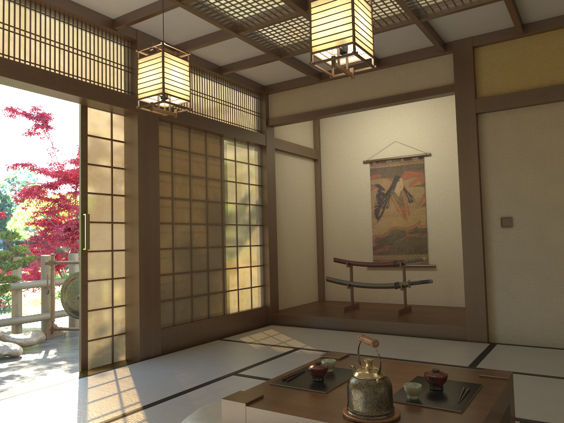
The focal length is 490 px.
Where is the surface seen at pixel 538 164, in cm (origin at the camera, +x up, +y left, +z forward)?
(43, -239, 454)

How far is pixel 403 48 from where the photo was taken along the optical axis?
5090 mm

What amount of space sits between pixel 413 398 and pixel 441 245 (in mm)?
4585

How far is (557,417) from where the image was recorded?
8.86 ft

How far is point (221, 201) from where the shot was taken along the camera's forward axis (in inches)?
216

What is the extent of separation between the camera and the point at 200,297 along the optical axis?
5117 mm

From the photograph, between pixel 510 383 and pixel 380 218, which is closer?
pixel 510 383

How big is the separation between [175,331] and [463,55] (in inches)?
155

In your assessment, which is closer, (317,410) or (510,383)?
(317,410)

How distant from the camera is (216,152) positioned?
5462 mm

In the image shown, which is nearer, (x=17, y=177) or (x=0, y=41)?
(x=0, y=41)

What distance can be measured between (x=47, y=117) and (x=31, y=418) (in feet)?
20.6

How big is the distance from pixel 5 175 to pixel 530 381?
9562 mm

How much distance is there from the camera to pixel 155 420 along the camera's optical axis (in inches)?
111

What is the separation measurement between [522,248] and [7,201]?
9.06 metres

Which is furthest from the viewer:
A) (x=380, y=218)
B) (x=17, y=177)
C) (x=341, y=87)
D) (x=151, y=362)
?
(x=17, y=177)

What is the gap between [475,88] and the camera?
191 inches

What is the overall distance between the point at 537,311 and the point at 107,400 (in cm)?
374

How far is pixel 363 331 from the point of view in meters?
5.36

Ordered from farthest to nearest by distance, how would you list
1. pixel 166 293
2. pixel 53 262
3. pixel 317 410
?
pixel 53 262 > pixel 166 293 > pixel 317 410

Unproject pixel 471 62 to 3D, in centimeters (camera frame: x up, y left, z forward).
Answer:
(147, -187, 483)

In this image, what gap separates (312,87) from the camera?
5.90 metres

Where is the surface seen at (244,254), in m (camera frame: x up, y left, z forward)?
(-0.51, 0.45, 5.79)
